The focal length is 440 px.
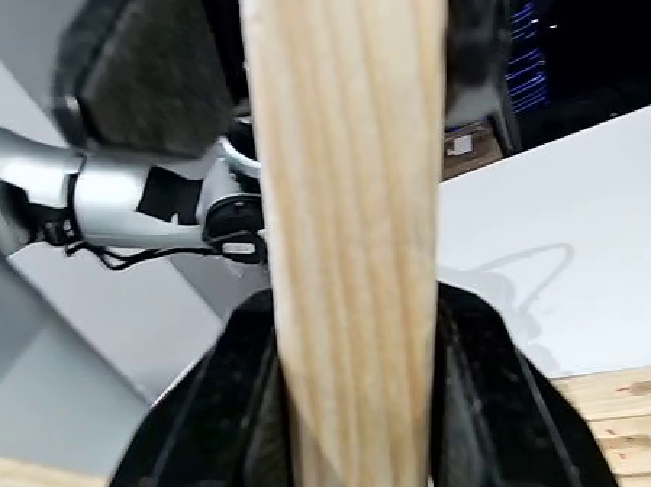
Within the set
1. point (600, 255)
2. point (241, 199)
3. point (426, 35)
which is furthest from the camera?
point (600, 255)

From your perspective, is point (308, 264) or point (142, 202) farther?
point (142, 202)

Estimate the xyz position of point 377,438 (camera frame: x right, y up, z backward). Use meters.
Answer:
(0.008, -0.030, -0.067)

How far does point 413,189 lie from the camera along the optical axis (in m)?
0.06

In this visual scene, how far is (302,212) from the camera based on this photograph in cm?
6.3

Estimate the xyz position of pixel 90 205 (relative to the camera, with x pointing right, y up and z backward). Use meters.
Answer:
(-0.156, 0.025, -0.312)

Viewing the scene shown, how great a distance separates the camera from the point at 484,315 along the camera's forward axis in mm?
72

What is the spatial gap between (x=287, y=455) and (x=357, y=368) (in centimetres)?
1.9

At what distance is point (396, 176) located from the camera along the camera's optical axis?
2.38 inches

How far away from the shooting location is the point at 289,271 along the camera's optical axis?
0.212ft

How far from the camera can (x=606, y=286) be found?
1.198ft

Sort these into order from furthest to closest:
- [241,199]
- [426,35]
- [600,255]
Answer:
[600,255]
[241,199]
[426,35]

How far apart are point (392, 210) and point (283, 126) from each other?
1.9 centimetres

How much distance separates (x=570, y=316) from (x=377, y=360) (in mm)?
362

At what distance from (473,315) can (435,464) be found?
0.03 m

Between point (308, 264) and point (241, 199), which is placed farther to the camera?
point (241, 199)

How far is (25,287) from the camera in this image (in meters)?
0.28

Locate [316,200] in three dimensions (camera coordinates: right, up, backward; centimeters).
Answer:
(-0.1, 0.6, -6.3)

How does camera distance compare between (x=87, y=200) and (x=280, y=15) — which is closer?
(x=280, y=15)

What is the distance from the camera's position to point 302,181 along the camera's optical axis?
0.06m

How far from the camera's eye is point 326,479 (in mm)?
69
